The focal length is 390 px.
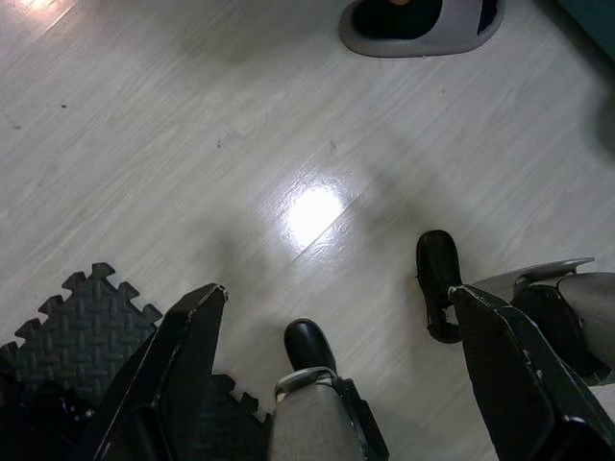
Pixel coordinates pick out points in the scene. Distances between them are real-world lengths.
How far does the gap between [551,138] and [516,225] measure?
0.162 metres

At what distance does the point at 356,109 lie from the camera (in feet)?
2.079

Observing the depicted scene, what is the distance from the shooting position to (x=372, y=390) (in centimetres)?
64.3

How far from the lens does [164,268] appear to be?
616 mm

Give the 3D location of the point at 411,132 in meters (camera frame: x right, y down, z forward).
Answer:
(0.164, -0.158, 0.640)

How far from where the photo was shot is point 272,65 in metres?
0.622

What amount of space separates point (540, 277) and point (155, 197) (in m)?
0.534

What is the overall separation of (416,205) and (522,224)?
189 millimetres

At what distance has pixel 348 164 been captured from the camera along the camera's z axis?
2.076 feet

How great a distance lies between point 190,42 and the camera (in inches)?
24.11

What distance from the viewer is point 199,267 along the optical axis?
0.619m

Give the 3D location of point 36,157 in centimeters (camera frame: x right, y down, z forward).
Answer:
(-43.0, -11.1, 60.5)

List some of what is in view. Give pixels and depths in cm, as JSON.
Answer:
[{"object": "grey slipper", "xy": [423, 25], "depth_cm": 57.7}]

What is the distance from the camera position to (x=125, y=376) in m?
0.072

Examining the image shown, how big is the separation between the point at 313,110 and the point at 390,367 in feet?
1.433
